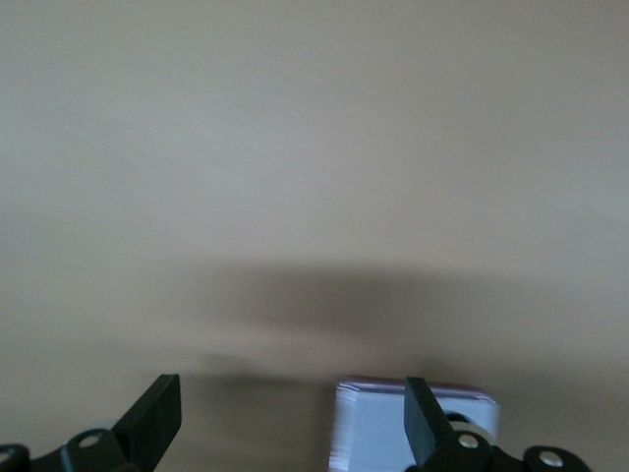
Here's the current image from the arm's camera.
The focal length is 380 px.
The phone at 378,428 — depth, in m? Answer: 0.182 m
what is distance of point 61,309 to the camera
Use m. Answer: 0.194 m
What's the range from the camera to point 52,348, in m? Answer: 0.195 m
Tell me the distance from the camera to point 72,183. Use m. Answer: 0.191 m
What's the range from the camera to point 86,15, in m? Answer: 0.186 m
Is point 97,216 more distant from the camera than 0.45 m? Answer: nope
